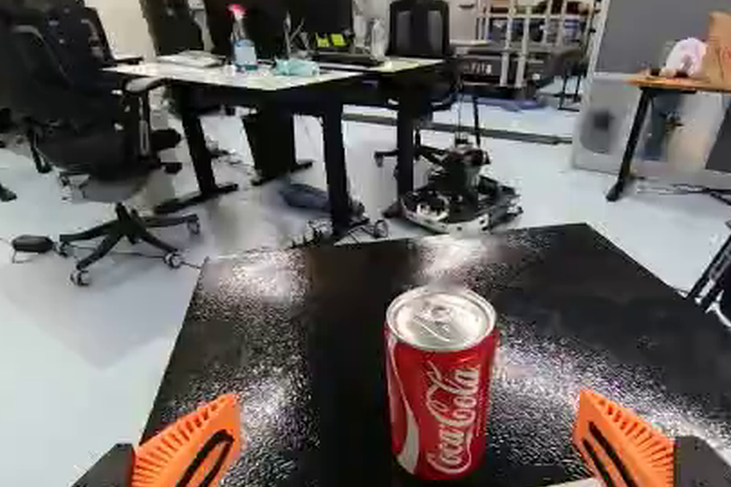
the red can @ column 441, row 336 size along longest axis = 4 inches
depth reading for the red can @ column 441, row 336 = 8 inches
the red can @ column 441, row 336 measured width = 2 inches
